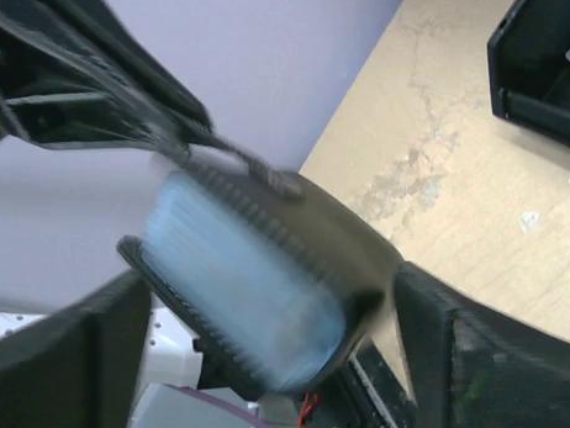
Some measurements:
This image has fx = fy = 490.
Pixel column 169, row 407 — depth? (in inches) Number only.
30.9
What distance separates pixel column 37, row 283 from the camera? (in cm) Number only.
70.2
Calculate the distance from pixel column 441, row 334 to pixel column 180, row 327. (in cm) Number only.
36.7
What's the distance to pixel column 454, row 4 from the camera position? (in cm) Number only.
53.7
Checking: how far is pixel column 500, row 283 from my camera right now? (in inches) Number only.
15.3
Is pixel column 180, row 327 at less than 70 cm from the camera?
yes
